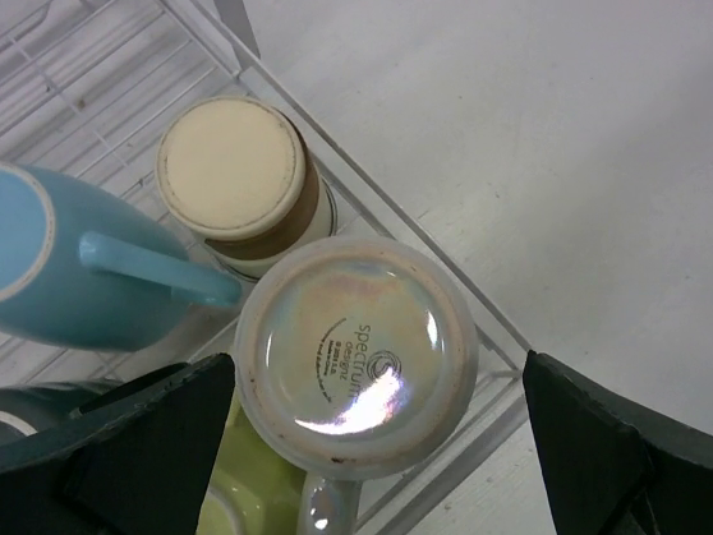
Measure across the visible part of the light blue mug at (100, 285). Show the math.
Actual span ≈ 7.1 cm
Opposite edges: (87, 349), (120, 199)
Span in pixels = √((120 - 87)² + (349 - 199)²) = 154 px
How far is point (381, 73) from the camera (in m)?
0.360
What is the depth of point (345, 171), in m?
0.350
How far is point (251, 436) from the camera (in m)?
0.193
